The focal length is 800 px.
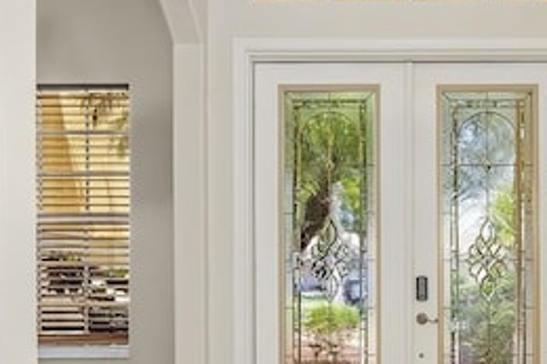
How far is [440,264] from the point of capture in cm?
448

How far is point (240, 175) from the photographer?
4631mm

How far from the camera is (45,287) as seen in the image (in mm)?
5518

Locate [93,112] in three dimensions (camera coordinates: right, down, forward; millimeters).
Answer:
(-1133, -431, 5544)

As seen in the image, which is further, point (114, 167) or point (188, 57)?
point (114, 167)

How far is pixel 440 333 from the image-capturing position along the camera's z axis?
4444 mm

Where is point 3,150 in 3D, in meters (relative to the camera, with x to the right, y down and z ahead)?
(-0.72, -0.08, 2.37)

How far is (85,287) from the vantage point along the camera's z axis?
5469 mm

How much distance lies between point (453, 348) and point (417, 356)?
212 mm

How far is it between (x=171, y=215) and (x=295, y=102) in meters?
1.20

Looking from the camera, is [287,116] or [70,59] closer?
[287,116]

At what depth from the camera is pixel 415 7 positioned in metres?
4.55

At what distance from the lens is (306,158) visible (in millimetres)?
4685

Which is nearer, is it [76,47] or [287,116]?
[287,116]

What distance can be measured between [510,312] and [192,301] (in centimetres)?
179

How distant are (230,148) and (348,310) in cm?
113

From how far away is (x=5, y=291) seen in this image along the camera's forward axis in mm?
2331

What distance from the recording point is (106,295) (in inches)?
214

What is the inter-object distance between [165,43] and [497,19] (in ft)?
7.12

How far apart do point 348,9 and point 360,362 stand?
2009 millimetres

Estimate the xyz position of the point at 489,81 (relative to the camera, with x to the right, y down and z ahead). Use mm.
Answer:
(1232, -581, 4522)
